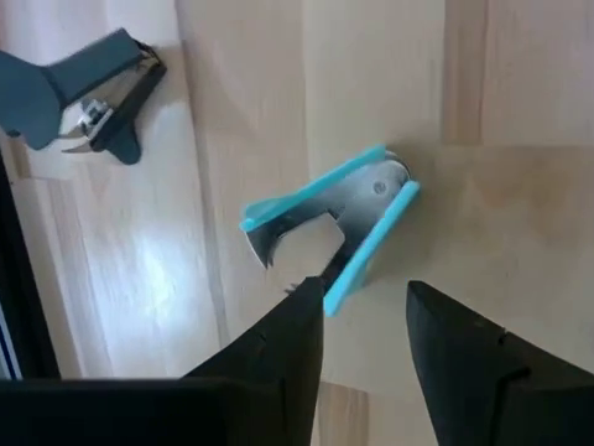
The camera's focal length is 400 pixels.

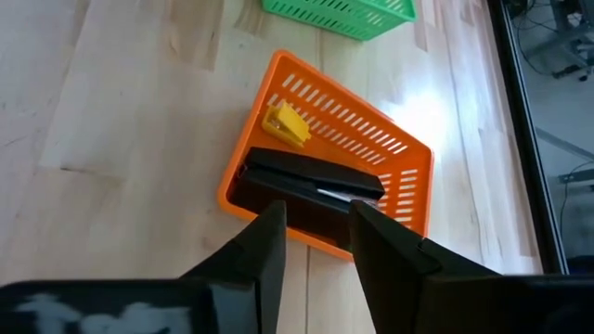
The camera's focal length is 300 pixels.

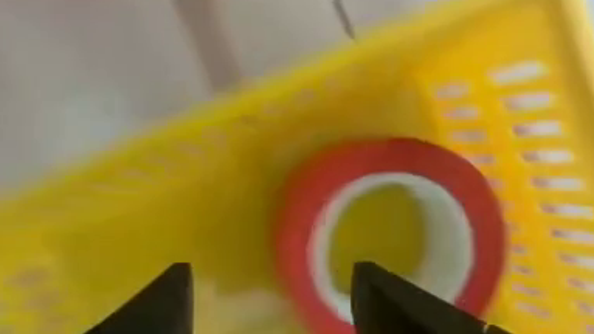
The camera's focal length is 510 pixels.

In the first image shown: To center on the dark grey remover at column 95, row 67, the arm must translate left.
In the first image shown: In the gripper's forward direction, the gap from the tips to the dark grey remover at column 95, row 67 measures 5 centimetres.
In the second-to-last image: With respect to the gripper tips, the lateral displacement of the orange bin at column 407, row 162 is 8 centimetres to the right.
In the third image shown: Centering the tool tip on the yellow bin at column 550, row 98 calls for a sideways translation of 6 centimetres to the right.
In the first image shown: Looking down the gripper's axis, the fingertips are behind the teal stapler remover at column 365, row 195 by 2 centimetres.
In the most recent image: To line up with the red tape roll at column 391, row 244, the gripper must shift right.
